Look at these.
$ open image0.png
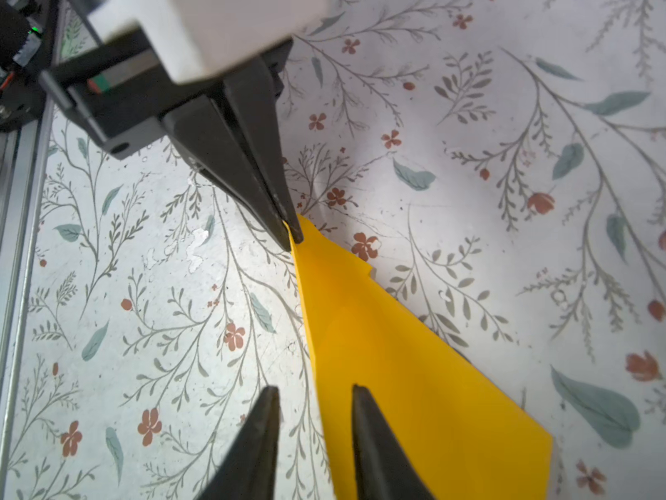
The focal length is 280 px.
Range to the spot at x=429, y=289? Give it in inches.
Seen from the camera, the spot at x=429, y=289 lies at a depth of 6.1 inches.
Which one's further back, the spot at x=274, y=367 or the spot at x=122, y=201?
In this photo, of the spot at x=274, y=367 and the spot at x=122, y=201, the more distant one is the spot at x=122, y=201.
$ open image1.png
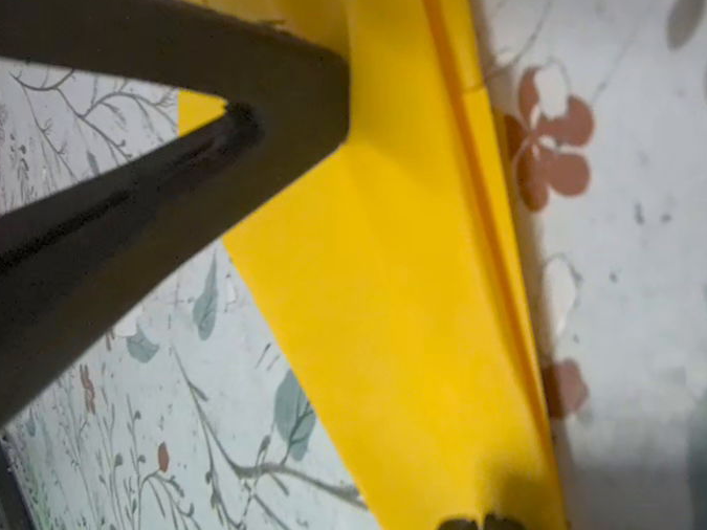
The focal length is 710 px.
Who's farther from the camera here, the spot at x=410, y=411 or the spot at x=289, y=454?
Of the spot at x=410, y=411 and the spot at x=289, y=454, the one sitting further away is the spot at x=289, y=454.
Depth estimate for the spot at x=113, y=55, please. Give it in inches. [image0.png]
As far as I can tell, the spot at x=113, y=55 is 3.7 inches from the camera.
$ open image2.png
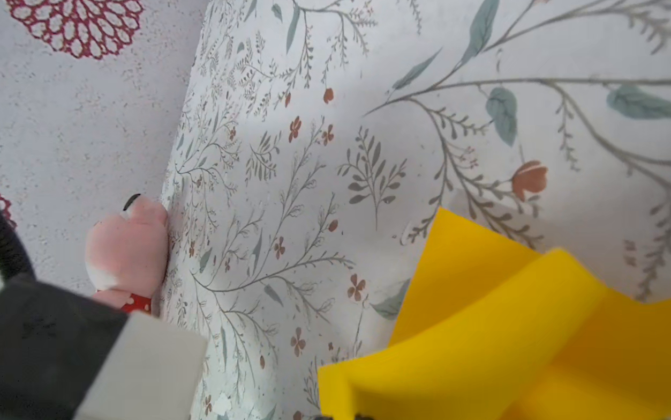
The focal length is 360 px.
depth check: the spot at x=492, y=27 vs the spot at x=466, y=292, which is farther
Of the spot at x=492, y=27 and the spot at x=466, y=292, the camera is farther from the spot at x=492, y=27.
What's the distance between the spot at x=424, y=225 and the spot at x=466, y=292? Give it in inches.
As the crow flies, the spot at x=424, y=225 to the spot at x=466, y=292 is 1.3 inches.
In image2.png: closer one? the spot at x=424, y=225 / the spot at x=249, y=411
Comparing the spot at x=424, y=225 and the spot at x=249, y=411, the smaller distance from the camera belongs to the spot at x=424, y=225.
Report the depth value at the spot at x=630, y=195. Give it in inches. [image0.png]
In camera coordinates, the spot at x=630, y=195 has a depth of 5.7 inches.
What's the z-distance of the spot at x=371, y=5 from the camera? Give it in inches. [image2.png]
The photo places the spot at x=371, y=5 at a depth of 8.4 inches.
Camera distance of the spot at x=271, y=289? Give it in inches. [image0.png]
The spot at x=271, y=289 is at a depth of 6.8 inches.
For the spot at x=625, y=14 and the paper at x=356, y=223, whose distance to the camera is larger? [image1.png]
Between the spot at x=625, y=14 and the paper at x=356, y=223, the greater distance from the camera belongs to the paper at x=356, y=223.
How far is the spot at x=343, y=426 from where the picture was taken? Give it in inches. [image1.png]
The depth of the spot at x=343, y=426 is 5.3 inches.
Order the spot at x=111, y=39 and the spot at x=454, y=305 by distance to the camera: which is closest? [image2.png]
Of the spot at x=111, y=39 and the spot at x=454, y=305, the shallower in depth is the spot at x=454, y=305.
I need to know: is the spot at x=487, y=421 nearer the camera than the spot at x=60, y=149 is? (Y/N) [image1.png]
Y
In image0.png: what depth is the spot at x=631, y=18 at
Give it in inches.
Measured from the camera, the spot at x=631, y=18 is 6.5 inches away.
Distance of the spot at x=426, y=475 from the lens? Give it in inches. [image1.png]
The spot at x=426, y=475 has a depth from the camera of 4.5 inches.
